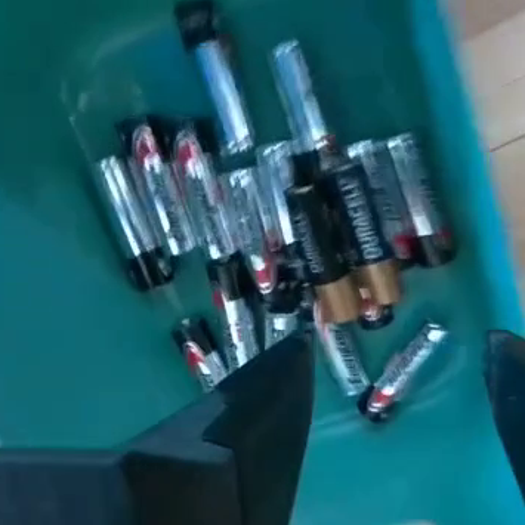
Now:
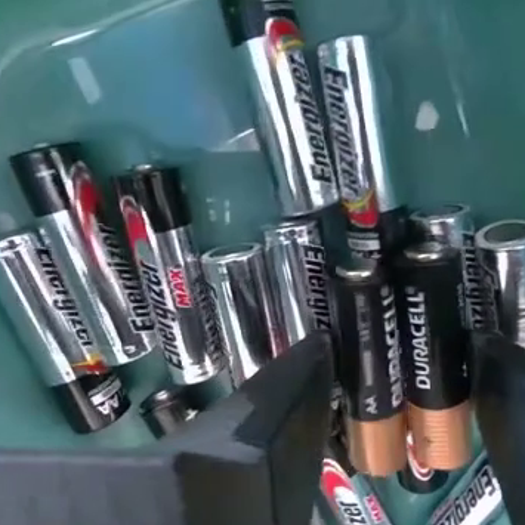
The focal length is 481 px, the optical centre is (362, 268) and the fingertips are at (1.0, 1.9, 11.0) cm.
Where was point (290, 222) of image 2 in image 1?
[270, 144]
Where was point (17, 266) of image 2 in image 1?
[110, 180]
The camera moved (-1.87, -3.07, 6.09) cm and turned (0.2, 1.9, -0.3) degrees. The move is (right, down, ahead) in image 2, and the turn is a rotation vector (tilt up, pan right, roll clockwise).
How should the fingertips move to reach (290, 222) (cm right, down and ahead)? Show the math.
In image 1: (270, 144)
Lens distortion: small
With the camera's turn undone = (270, 144) rotated by (-0.2, -1.9, 0.3) degrees = (254, 144)
Disparity in y = 144 - 222 = -78 px
Pixels from centre = 144 - 268 = -124 px
Depth = (focal length * move down - pixels from centre * move ahead) / disparity = (481 * (-3.07) - (-124) * 6.09) / (-78) = (-1476.67 - (-755.16)) / (-78) = -721.51 / (-78) = 9.3 cm
Right of the camera = (x - centre x) * depth / focal length = (290 - 362) * 9.3 / 481 = -1.4 cm
Down from the camera = (y - centre y) * depth / focal length = (222 - 268) * 9.3 / 481 = -0.9 cm
From the fingertips = (right, down, depth) - fingertips = (-1.4, -0.9, 9.3) - (1.0, 1.9, 11.0) = (-2.4, -2.8, -1.7) cm
Between the fingers? no
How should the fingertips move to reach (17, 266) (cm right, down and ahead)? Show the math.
In image 1: (110, 180)
Lens distortion: small
With the camera's turn undone = (110, 180) rotated by (-0.2, -1.9, 0.3) degrees = (90, 179)
Disparity in y = 179 - 266 = -87 px
Pixels from centre = 179 - 268 = -89 px
Depth = (focal length * move down - pixels from centre * move ahead) / disparity = (481 * (-3.07) - (-89) * 6.09) / (-87) = (-1476.67 - (-542.01)) / (-87) = -934.66 / (-87) = 10.7 cm
Right of the camera: about -7.8 cm
Down from the camera: about 0.0 cm
From the fingertips = (right, down, depth) - fingertips = (-7.8, 0.0, 10.7) - (1.0, 1.9, 11.0) = (-8.8, -1.9, -0.3) cm
Between the fingers? no
